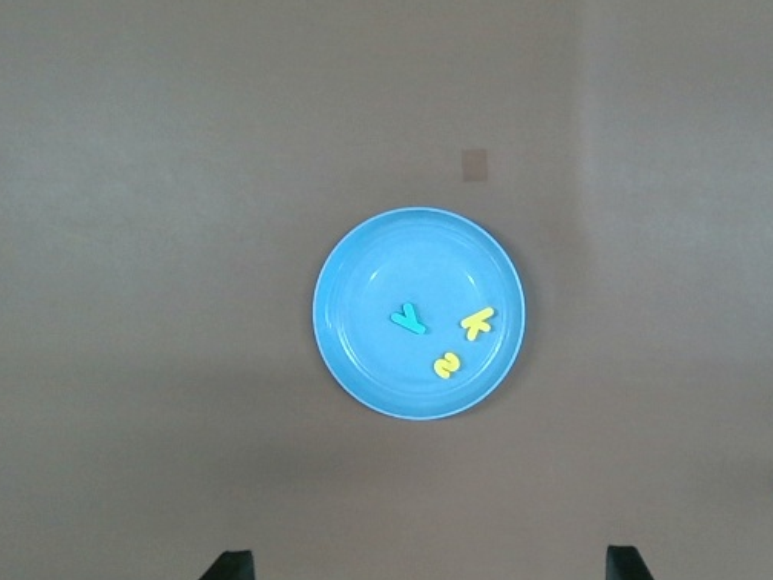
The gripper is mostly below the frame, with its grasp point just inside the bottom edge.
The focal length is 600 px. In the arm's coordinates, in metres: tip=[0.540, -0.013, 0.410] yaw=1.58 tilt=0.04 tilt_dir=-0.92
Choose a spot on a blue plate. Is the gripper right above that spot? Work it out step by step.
Blue plate: pixel (399, 286)
Where the gripper would land: (474, 352)
Error right in the image ≈ -0.070 m
Error up in the image ≈ 0.065 m
Image right, in the arm's axes = (cos(yaw), sin(yaw)) = (cos(1.58), sin(1.58)) = (-0.009, 1.000)
Image up, in the arm's axes = (-sin(yaw), cos(yaw)) = (-1.000, -0.009)
Move = error right · image right + error up · image up = -0.070 · (-0.009, 1.000) + 0.065 · (-1.000, -0.009) = (-0.064, -0.071) m
Target = tip + move = (0.540, -0.013) + (-0.064, -0.071) = (0.476, -0.084) m
Length of the move = √((-0.064)² + (-0.071)²) = 0.096 m
Lined up (within 0.02 m)? 0.096 ≥ 0.02, so no
